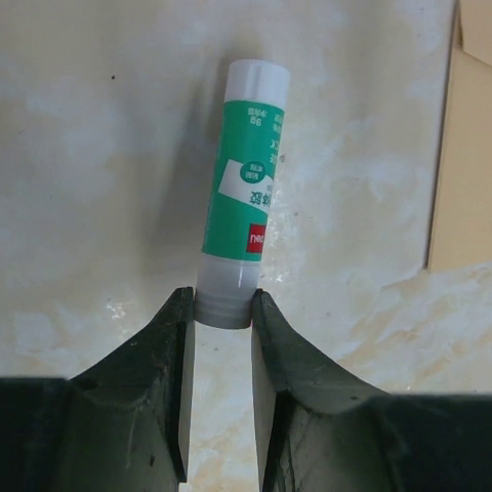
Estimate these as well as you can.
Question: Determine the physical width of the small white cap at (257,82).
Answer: 1.2 centimetres.

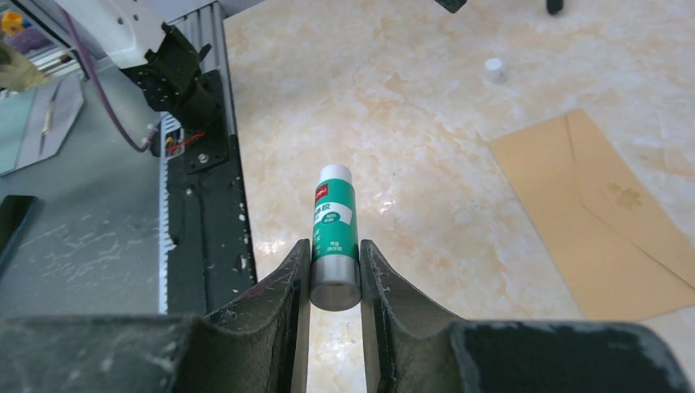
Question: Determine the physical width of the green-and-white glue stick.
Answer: 1.8 centimetres.

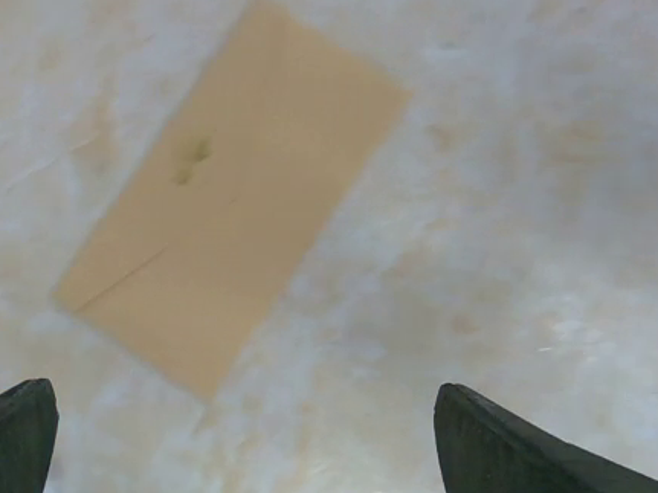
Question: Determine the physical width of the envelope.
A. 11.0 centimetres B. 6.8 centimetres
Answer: A. 11.0 centimetres

